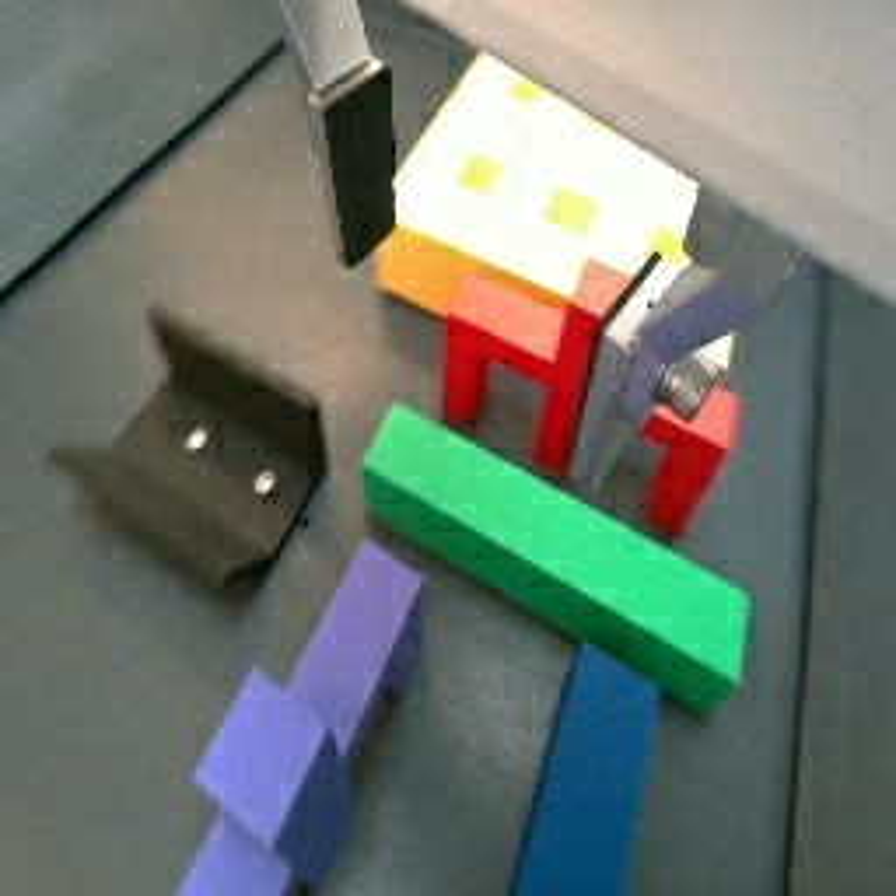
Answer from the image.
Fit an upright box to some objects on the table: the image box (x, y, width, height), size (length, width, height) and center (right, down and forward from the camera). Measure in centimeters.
black metal bracket: [49, 308, 277, 280], [11.8, 8.6, 4.7], [-14.1, 0.5, 30.2] cm

